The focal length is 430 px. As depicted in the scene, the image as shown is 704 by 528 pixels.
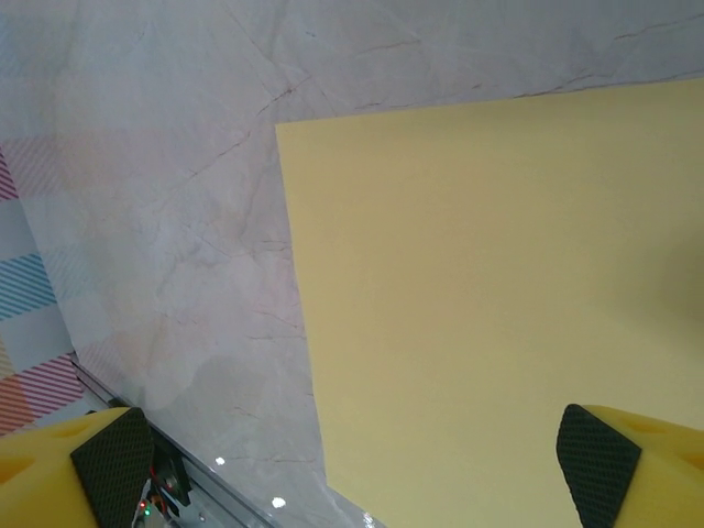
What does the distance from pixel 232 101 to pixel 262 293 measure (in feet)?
0.316

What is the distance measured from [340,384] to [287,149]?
0.365ft

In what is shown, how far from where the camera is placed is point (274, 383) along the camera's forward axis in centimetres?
25.4

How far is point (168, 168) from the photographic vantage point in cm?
26.1

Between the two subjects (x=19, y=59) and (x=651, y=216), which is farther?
(x=19, y=59)

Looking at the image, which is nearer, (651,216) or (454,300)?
(651,216)

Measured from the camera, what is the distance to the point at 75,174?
1.292ft

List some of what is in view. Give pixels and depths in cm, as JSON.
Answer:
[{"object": "sheet", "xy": [495, 297], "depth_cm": 13.5}]

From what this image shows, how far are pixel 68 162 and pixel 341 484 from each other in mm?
372

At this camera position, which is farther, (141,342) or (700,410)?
(141,342)

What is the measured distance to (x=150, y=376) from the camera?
1.402 feet

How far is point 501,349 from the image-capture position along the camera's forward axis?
0.459ft

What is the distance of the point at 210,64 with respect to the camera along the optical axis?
20.0 cm

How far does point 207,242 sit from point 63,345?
0.616 m

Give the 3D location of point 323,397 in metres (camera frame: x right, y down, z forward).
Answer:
(-0.012, 0.068, 0.221)

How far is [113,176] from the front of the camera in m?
0.330

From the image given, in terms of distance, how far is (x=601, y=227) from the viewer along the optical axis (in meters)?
0.108

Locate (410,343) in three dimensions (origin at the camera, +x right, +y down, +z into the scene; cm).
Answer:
(2.5, 3.0, 16.7)
